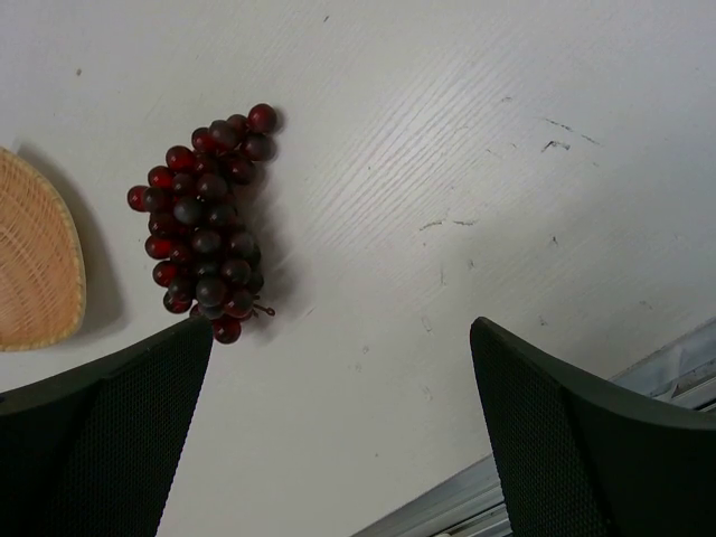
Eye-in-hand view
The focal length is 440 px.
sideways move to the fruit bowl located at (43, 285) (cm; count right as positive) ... -31.6
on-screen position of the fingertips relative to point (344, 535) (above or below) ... above
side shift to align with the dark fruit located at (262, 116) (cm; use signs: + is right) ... -6.3
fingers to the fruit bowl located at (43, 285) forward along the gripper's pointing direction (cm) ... 18.6
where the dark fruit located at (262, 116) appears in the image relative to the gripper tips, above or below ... above
